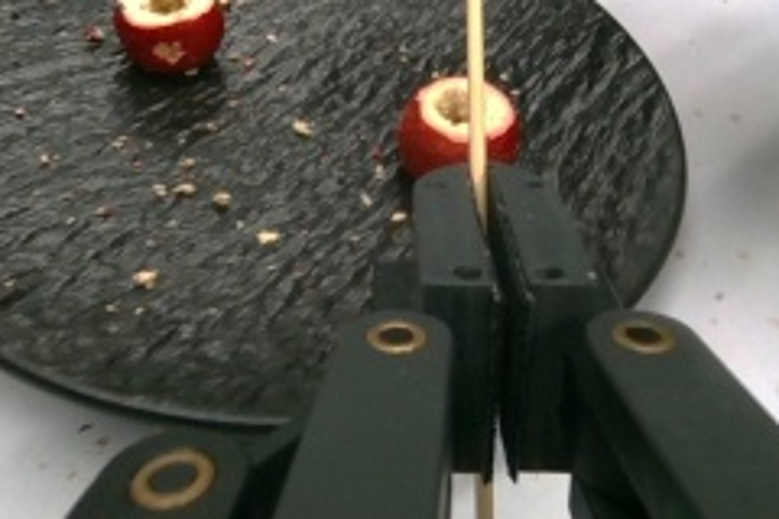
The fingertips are 0.055 meters off the table.
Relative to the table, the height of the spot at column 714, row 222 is 0.000 meters.
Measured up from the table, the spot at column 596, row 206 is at 0.017 meters.
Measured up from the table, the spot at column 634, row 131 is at 0.019 meters.
